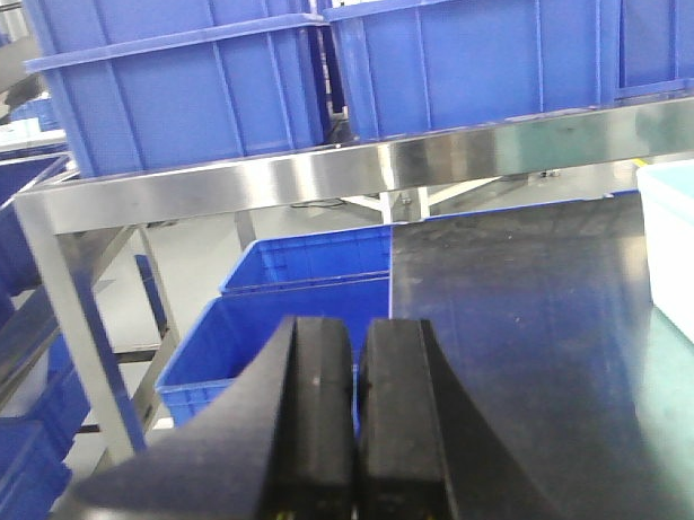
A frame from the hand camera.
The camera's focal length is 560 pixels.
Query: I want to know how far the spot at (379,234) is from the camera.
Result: Estimated at 148.3 cm.
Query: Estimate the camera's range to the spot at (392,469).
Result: About 7.7 cm.
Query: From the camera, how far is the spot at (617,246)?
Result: It's about 52.6 cm away.
